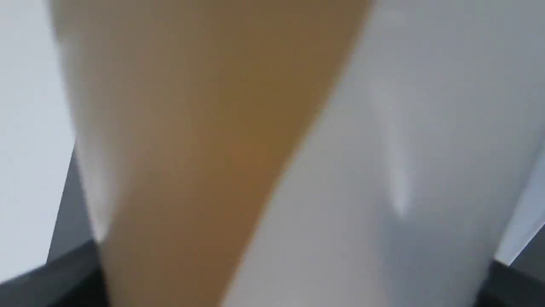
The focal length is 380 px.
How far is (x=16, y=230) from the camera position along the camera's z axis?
1.382 ft

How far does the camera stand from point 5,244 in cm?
41.4

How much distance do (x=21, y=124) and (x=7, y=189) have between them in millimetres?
75

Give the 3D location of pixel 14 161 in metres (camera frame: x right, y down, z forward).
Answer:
(-0.241, 0.016, 0.357)

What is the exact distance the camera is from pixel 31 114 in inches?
13.67

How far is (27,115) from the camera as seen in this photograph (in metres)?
0.341

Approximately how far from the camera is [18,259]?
45.7 centimetres

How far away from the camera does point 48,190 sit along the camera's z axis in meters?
0.447

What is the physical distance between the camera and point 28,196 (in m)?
0.412

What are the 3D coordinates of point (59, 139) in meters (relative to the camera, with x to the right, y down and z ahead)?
(-0.230, -0.006, 0.413)

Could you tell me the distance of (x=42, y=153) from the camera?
397 mm

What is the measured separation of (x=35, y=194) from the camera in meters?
0.423

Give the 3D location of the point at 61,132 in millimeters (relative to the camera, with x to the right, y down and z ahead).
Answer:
(-226, -12, 409)
